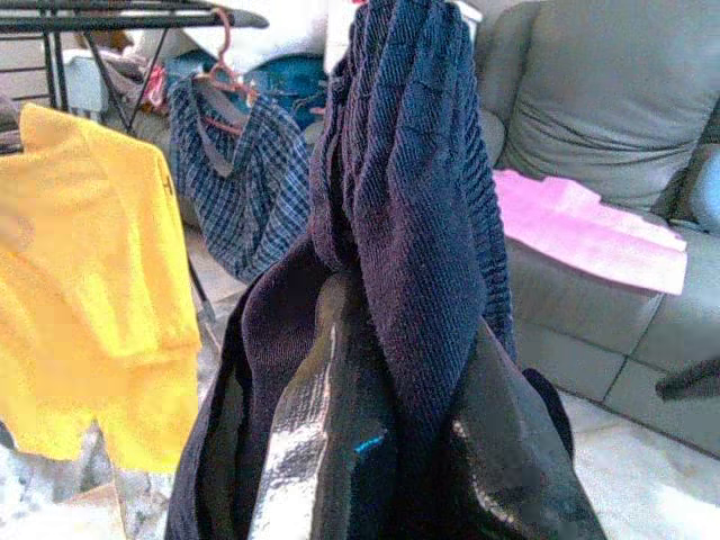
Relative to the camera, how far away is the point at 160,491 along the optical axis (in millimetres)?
851

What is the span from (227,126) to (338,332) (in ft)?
2.571

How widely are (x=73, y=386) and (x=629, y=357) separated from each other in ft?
3.297

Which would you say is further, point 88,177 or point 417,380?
point 88,177

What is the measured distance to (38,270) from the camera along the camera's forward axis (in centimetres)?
56.0

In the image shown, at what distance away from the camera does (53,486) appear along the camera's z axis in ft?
2.781

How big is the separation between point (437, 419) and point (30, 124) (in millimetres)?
625

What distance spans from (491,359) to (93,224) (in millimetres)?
612

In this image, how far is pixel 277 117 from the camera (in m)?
0.758

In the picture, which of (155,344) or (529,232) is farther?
(529,232)

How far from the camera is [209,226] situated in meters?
0.819

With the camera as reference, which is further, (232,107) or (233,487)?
(232,107)

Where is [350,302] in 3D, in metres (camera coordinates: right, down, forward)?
(-0.002, 0.005, 0.069)

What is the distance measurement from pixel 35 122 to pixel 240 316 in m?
0.555

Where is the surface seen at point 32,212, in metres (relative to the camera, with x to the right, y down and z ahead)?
(-0.395, -0.070, 0.535)

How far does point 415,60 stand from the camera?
7.5cm

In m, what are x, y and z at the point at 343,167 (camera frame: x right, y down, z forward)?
(-0.004, -0.019, 0.083)

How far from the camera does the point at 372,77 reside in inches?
3.13

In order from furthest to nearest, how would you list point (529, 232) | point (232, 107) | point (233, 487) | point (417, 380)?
1. point (529, 232)
2. point (232, 107)
3. point (233, 487)
4. point (417, 380)

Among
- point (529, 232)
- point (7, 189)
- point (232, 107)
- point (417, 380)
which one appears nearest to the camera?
point (417, 380)

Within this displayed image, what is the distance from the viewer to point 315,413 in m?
0.056

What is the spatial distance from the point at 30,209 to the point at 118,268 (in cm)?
11.6

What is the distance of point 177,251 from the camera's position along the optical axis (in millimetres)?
599
